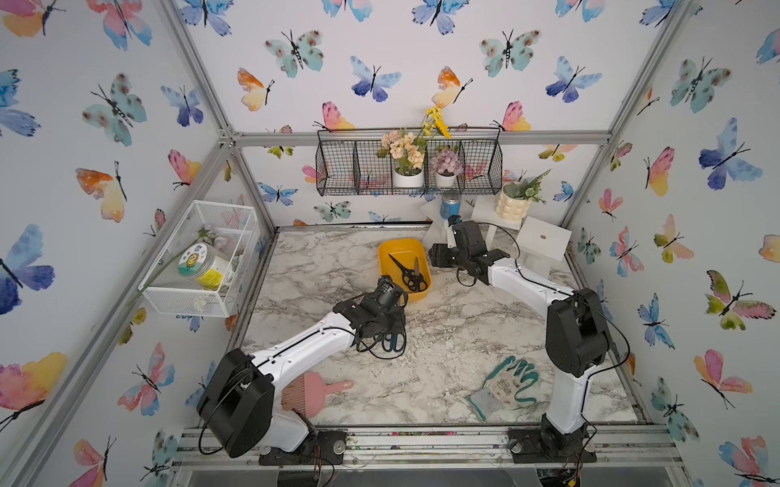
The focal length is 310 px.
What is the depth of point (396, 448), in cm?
76.3
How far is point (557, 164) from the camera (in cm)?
104.8
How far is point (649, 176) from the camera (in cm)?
83.2
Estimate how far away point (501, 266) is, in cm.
66.0
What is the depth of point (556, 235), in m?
1.001
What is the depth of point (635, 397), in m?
0.875
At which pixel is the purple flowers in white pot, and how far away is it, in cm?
(446, 164), 90.0 cm
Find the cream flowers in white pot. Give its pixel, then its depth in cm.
(407, 152), 82.3 cm
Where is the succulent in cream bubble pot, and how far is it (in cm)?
(514, 199), 87.8 cm
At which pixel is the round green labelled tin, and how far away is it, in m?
(200, 261), 0.645 m
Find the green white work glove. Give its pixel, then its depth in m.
(500, 390), 0.828 m
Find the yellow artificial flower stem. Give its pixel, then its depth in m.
(434, 119), 0.833 m
